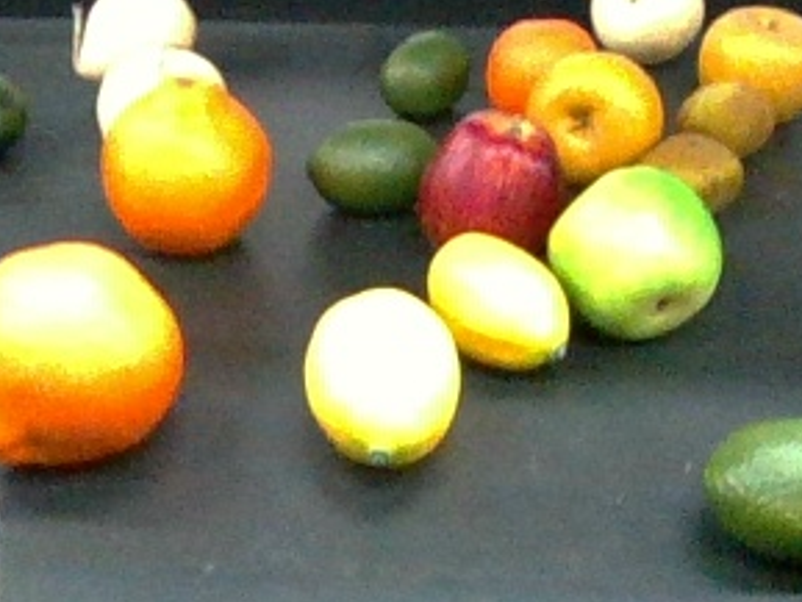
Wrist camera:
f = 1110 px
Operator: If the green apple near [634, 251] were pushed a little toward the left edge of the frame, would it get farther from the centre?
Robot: no
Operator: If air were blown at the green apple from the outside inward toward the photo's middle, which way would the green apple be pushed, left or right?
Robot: left
